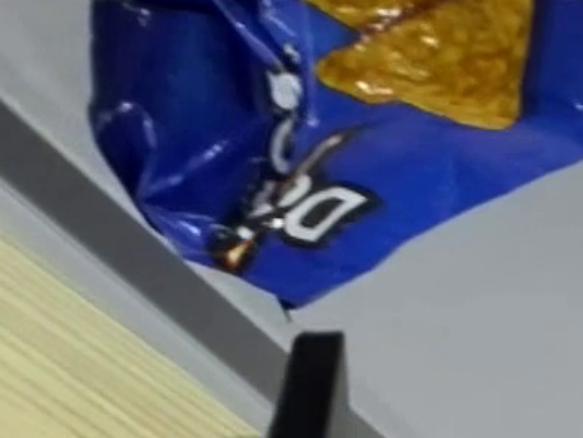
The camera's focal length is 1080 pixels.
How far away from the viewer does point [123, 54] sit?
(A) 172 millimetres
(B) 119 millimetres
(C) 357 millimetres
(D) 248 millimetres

D

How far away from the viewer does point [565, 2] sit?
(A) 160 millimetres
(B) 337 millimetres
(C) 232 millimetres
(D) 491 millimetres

C

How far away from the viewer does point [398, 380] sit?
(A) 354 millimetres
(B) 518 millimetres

A

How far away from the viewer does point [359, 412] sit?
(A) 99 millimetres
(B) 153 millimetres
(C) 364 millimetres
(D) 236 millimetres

C

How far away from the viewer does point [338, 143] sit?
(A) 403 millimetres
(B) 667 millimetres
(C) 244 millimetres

C

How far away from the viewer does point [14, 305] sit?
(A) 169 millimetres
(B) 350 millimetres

B

